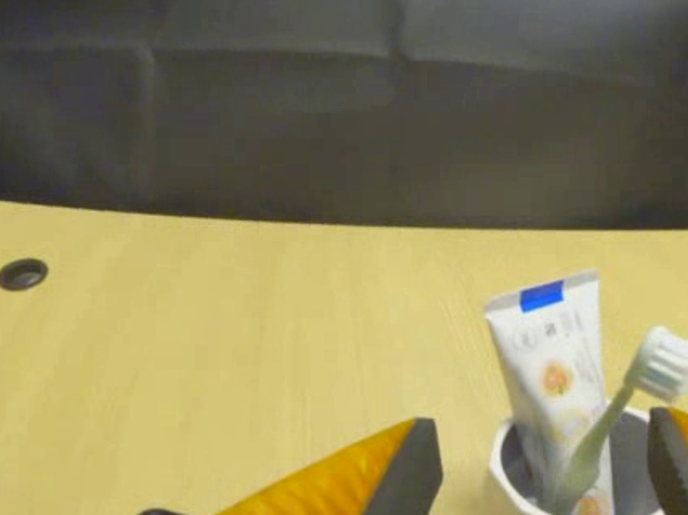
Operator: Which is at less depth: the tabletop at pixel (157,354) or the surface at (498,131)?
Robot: The tabletop at pixel (157,354).
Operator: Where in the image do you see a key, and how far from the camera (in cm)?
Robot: Can't see any key.
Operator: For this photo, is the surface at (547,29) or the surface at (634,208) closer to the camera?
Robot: The surface at (547,29).
